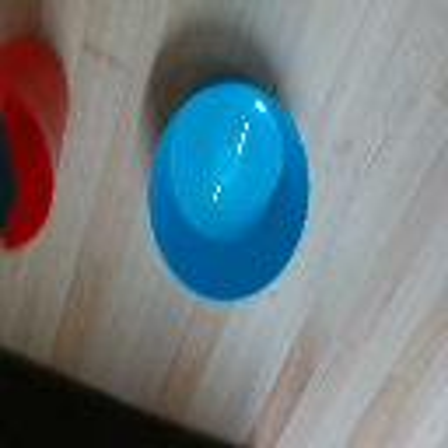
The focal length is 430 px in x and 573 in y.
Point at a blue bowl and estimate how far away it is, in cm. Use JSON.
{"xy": [229, 190], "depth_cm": 34.9}
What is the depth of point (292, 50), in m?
0.313
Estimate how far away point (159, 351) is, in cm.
40.6
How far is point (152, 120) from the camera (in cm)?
32.6
